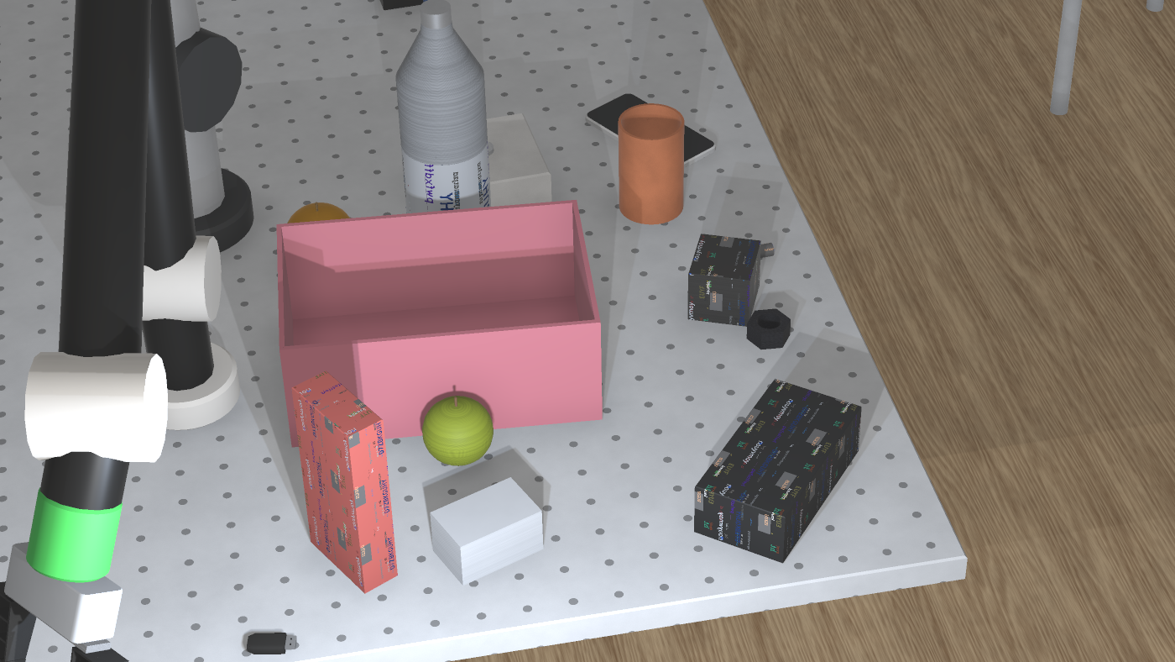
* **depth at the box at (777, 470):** 213 centimetres.
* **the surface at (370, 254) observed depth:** 236 centimetres.
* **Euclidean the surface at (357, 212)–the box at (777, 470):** 65 centimetres.
